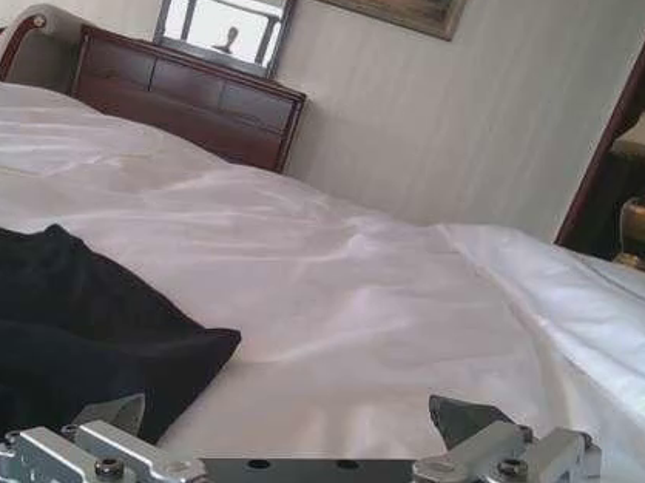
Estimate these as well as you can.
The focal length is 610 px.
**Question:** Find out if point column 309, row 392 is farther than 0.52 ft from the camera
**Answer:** yep

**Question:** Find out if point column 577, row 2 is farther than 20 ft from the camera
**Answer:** nope

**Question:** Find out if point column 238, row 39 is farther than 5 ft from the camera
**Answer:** yep

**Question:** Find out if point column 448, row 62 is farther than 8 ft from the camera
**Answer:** yep

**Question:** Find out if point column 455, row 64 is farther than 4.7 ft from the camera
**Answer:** yep

